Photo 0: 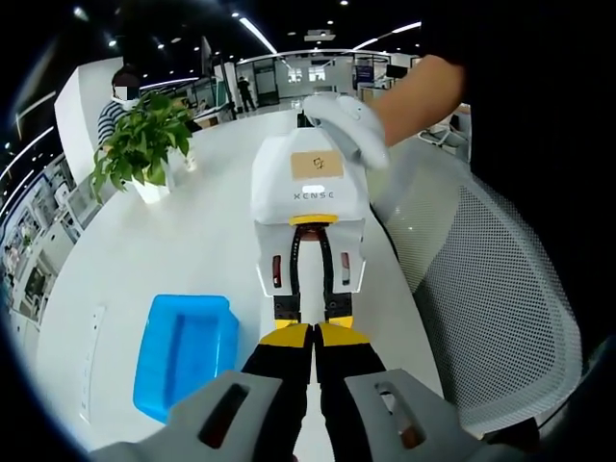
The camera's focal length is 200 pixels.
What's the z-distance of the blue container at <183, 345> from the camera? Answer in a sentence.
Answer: Measured from the camera, the blue container at <183, 345> is 20.3 cm away.
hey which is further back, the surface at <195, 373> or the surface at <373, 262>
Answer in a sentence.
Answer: Of the two, the surface at <195, 373> and the surface at <373, 262>, the farther is the surface at <373, 262>.
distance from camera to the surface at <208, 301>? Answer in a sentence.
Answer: The distance between the camera and the surface at <208, 301> comes out to 20.6 cm.
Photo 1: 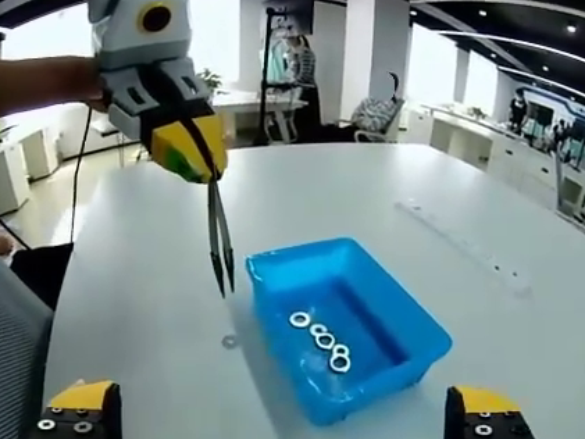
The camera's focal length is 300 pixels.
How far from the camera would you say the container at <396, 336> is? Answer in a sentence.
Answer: The range from the camera to the container at <396, 336> is 24.7 cm.
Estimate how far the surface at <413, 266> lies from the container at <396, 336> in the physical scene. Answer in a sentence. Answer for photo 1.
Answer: A string stretched from the container at <396, 336> to the surface at <413, 266> would measure 14.6 cm.
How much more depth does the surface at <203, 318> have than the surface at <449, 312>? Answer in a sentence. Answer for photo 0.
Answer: The camera's distance to the surface at <203, 318> is greater than its distance to the surface at <449, 312> by 3.1 cm.
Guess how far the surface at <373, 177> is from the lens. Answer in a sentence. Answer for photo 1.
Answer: From the lens, the surface at <373, 177> is about 68.2 cm away.
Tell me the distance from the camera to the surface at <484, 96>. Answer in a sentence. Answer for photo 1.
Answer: The surface at <484, 96> appears at a camera distance of 476.3 cm.
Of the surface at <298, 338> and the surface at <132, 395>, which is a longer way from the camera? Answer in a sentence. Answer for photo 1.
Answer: Out of the surface at <298, 338> and the surface at <132, 395>, the one further from the camera is the surface at <298, 338>.
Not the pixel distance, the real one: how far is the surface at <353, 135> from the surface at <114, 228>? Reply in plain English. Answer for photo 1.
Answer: Straight-line distance, the surface at <353, 135> to the surface at <114, 228>: 219.1 cm.
